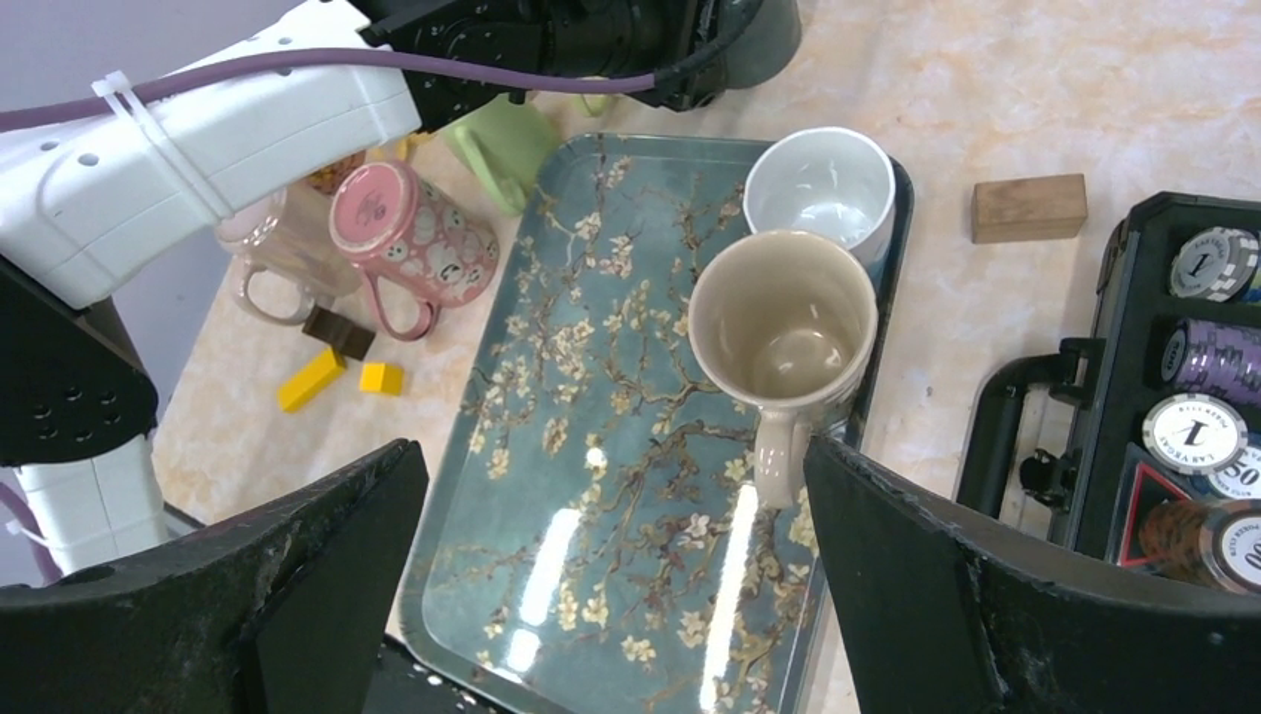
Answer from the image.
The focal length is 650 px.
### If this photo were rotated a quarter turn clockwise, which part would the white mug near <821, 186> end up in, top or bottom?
bottom

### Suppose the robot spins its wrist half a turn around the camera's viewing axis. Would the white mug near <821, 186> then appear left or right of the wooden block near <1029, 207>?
right

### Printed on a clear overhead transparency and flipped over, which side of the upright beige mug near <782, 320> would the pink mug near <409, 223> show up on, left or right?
right

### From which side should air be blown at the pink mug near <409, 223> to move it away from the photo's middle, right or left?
right

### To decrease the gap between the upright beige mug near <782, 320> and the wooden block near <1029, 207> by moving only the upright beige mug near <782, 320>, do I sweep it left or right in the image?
right

